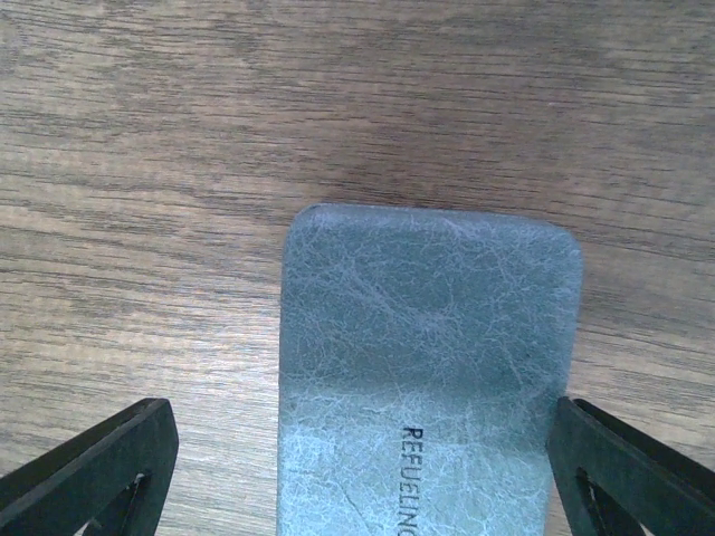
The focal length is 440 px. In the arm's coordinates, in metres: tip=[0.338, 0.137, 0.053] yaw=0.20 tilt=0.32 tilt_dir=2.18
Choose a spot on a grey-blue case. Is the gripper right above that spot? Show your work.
Grey-blue case: at (428, 321)
Spot straight below the gripper: (364, 416)
Offset right in the image ≈ 0.013 m
Offset up in the image ≈ 0.023 m
Image right, in the arm's axes = (cos(yaw), sin(yaw)) = (cos(0.20), sin(0.20)) = (0.980, 0.199)
Image up, in the arm's axes = (-sin(yaw), cos(yaw)) = (-0.199, 0.980)
Move = offset right × image right + offset up × image up = 0.013 × (0.980, 0.199) + 0.023 × (-0.199, 0.980) = (0.008, 0.025) m
New position = tip + move = (0.338, 0.137) + (0.008, 0.025) = (0.346, 0.162) m
Distance to move = √(0.008² + 0.025²) = 0.026 m
Lined up (within 0.02 m)? 0.026 ≥ 0.02, so no
